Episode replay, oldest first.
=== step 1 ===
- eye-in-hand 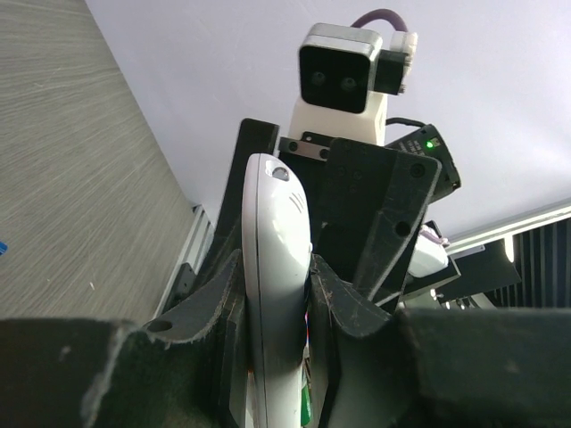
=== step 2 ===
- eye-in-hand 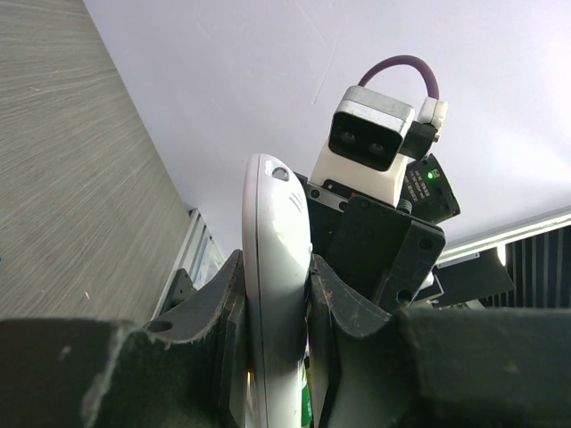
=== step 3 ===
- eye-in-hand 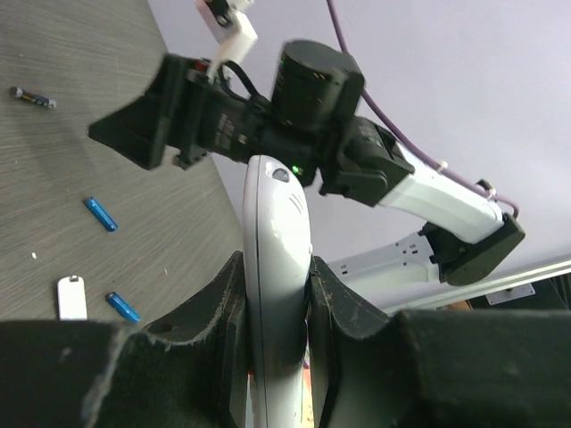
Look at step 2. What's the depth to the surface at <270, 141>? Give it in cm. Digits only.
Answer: 68.6
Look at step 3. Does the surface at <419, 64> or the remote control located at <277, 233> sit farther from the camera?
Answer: surface at <419, 64>
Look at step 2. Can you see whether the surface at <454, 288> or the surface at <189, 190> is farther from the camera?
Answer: surface at <454, 288>
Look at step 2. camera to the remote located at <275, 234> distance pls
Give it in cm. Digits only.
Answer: 9.3
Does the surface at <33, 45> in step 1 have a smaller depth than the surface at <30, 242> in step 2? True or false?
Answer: False
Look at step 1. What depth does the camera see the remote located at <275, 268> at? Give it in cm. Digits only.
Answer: 9.6
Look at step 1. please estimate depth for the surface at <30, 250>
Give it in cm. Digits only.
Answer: 29.5
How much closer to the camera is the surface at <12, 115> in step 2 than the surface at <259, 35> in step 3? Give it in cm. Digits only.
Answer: 39.8
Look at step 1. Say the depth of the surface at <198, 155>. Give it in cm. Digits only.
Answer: 69.6
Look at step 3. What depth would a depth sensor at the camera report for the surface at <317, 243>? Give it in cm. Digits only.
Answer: 84.5
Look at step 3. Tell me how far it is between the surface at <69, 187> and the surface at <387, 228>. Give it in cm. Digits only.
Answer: 65.8
